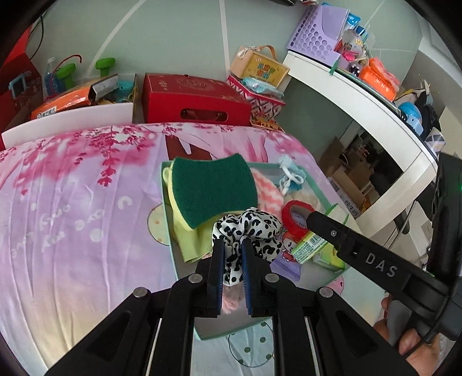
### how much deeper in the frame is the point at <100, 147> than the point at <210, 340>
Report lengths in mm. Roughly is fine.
105 millimeters.

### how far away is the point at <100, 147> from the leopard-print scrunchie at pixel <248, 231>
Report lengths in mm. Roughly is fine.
302 millimeters.

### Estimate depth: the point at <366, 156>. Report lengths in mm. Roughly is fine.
1583 millimeters.

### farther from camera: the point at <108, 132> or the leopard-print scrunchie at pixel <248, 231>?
The point at <108, 132>.

